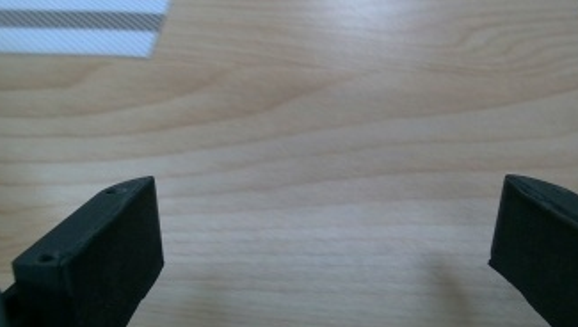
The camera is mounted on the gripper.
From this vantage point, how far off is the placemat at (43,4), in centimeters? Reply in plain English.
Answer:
Seen from the camera, the placemat at (43,4) lies at a depth of 17.9 centimeters.
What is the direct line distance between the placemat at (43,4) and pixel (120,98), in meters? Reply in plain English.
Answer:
As the crow flies, the placemat at (43,4) to pixel (120,98) is 0.074 meters.
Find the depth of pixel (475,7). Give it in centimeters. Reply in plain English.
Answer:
Seen from the camera, pixel (475,7) lies at a depth of 16.6 centimeters.
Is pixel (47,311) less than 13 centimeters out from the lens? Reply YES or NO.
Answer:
YES
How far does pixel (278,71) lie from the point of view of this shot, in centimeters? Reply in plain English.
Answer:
The camera is separated from pixel (278,71) by 15.3 centimeters.
